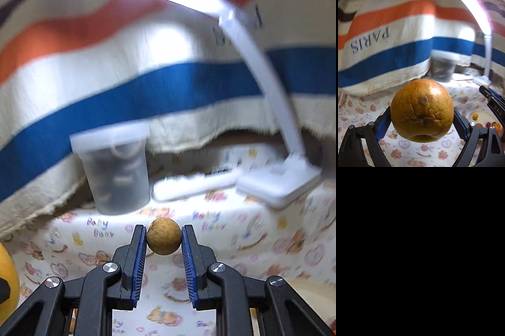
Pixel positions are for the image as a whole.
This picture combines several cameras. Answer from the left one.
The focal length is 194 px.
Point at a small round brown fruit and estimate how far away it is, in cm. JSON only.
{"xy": [164, 240], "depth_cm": 11.2}
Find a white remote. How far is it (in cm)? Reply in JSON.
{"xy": [195, 182], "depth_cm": 26.3}
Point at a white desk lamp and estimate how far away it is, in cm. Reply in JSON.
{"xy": [280, 182], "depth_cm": 20.4}
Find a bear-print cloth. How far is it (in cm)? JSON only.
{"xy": [164, 330], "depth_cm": 19.7}
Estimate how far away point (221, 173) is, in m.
0.268
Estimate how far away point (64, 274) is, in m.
0.258
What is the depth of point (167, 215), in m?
0.220
